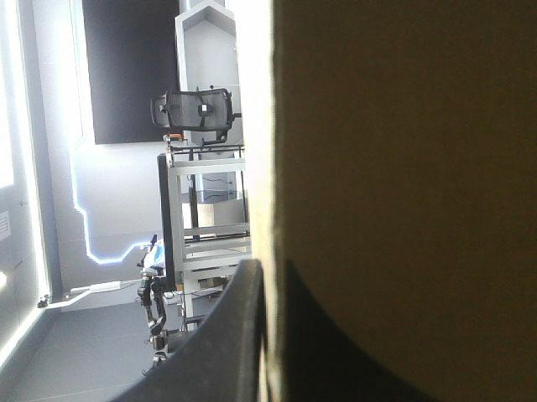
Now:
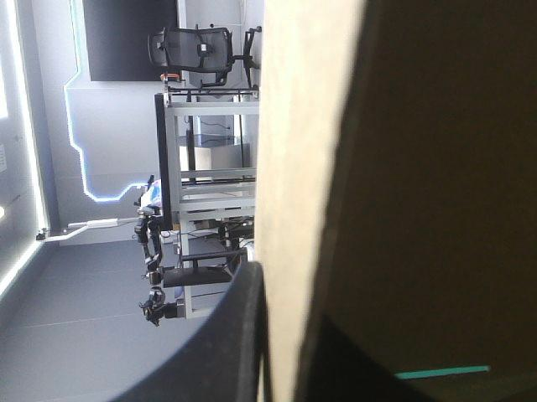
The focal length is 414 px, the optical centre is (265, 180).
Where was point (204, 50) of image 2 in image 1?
[204, 110]
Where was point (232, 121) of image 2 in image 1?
[233, 177]
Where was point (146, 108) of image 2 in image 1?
[150, 168]
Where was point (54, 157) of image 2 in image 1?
[58, 220]
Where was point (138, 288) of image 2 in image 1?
[141, 355]
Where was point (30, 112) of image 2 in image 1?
[35, 177]
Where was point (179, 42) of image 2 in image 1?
[180, 104]
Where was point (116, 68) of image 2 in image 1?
[120, 130]
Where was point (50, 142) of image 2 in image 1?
[54, 206]
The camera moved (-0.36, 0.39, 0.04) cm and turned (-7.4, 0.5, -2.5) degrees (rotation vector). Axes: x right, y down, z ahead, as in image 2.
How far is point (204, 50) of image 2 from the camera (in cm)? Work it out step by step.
In image 1: (204, 110)
Lens distortion: small
Without the rotation = (204, 110) rotated by (7.4, -0.5, 2.5) degrees = (203, 51)
Shift in x = 203 - 204 = -1 px, too small to triangulate
Estimated depth ≈ 343.1 cm
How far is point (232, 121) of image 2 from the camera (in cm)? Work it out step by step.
In image 1: (233, 177)
Lens distortion: small
Without the rotation = (233, 177) rotated by (7.4, -0.5, 2.5) degrees = (230, 122)
Shift in x = 230 - 232 = -2 px, too small to triangulate
Estimated depth ≈ 424.6 cm
